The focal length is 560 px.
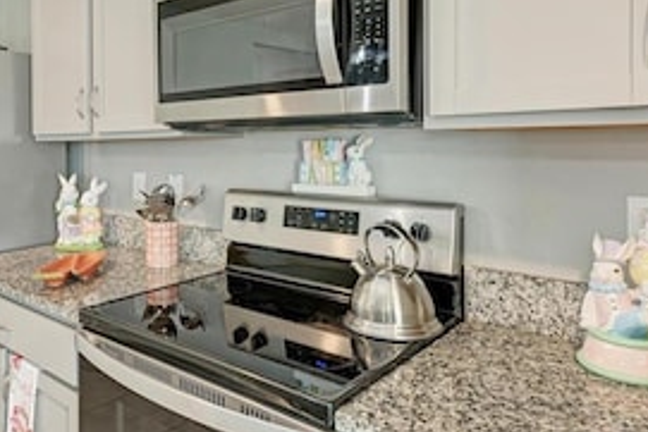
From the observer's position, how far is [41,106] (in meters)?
2.04

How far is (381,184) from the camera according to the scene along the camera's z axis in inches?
63.1

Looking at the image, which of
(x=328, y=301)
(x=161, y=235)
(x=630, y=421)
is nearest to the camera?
(x=630, y=421)

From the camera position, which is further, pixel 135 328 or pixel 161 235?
pixel 161 235

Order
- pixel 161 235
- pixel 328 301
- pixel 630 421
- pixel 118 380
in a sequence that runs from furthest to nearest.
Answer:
pixel 161 235 → pixel 328 301 → pixel 118 380 → pixel 630 421

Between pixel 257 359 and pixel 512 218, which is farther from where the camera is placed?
pixel 512 218

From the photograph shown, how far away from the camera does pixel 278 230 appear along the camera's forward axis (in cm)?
169

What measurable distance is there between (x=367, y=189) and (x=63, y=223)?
1157mm

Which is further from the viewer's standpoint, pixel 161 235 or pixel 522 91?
pixel 161 235

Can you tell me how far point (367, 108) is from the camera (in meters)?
1.16

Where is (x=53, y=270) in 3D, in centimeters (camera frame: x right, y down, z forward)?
(-83, 16, 163)

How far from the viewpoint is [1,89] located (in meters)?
2.01

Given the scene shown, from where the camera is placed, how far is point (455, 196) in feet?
4.87

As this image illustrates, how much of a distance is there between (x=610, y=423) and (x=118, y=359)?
0.93 meters

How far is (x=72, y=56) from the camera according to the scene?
1.88 meters

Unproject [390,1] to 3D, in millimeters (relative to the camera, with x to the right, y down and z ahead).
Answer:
(122, -435, 1117)

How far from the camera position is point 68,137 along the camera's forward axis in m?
1.98

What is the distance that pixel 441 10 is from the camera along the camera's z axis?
1.14 metres

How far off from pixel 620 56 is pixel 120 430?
1245mm

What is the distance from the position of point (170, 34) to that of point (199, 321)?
2.59 feet

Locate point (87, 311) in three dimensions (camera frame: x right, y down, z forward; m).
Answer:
(-0.60, 0.23, 1.37)

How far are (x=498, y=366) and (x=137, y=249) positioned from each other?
59.0 inches

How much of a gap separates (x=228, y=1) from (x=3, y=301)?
115 centimetres
